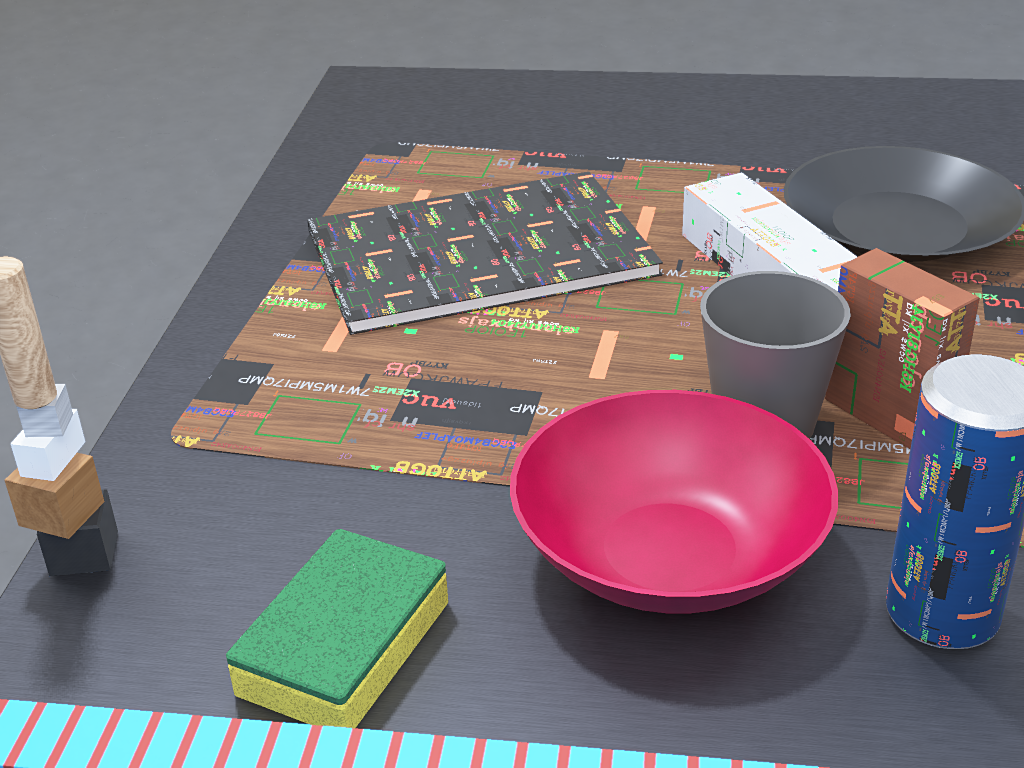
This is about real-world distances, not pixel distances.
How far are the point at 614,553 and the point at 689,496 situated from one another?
60mm

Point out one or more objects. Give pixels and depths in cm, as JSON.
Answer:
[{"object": "box", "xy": [895, 339], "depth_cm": 74.0}, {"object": "can", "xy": [960, 504], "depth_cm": 59.0}]

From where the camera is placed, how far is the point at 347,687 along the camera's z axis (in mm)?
599

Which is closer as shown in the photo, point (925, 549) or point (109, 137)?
point (925, 549)

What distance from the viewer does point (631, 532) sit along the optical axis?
2.325 feet

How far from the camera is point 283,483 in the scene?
0.759 metres

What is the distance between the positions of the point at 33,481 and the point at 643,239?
44.8 centimetres

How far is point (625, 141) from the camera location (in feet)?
3.612

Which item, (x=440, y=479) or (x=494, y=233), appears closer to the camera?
(x=440, y=479)

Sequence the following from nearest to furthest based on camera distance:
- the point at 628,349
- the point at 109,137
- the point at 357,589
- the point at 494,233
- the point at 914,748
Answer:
the point at 914,748 < the point at 357,589 < the point at 628,349 < the point at 494,233 < the point at 109,137

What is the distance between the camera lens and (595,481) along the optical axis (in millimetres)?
729

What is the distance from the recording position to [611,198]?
1.020m

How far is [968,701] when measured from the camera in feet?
2.021

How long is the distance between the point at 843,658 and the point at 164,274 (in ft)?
6.043

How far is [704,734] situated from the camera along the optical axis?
1.987ft

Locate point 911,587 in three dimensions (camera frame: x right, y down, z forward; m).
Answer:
(0.182, 0.093, 0.631)

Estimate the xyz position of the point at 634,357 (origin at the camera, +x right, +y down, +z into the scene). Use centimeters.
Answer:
(7.5, -1.6, 84.7)

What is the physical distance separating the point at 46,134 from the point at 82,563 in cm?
227.8
